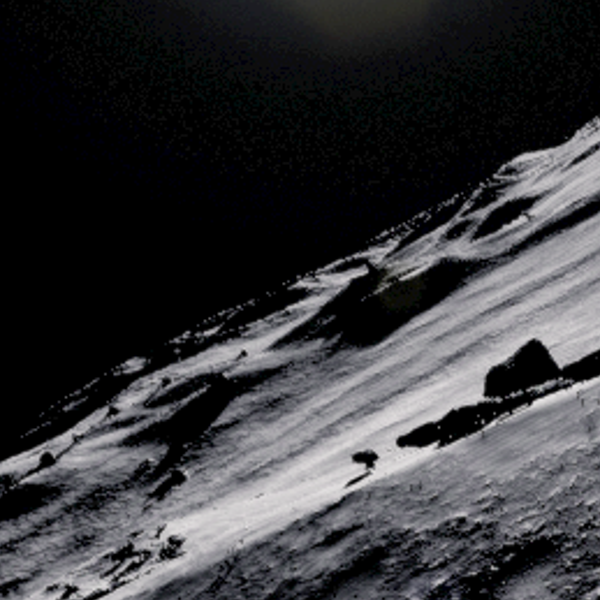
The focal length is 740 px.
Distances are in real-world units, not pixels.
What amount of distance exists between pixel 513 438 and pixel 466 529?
165cm

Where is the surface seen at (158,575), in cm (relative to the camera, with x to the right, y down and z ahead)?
(-261, 519, 1377)

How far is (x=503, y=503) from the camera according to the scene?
22.2 ft

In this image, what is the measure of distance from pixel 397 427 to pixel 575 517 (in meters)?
43.8

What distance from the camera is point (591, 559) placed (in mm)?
5112

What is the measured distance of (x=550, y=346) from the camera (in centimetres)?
4864

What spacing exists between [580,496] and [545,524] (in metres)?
0.40

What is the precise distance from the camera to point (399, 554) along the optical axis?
7147mm

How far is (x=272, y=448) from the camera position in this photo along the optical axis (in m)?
79.1

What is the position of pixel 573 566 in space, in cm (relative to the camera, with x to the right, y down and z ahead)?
(208, 202, 517)

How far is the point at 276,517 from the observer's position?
38.9 ft

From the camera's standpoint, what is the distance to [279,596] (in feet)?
26.7

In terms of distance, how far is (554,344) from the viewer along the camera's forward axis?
48.6 meters

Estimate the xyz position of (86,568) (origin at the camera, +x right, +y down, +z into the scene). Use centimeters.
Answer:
(-1088, 1404, 3871)

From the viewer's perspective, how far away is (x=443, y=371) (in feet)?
218

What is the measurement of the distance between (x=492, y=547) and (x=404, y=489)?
2.52 meters
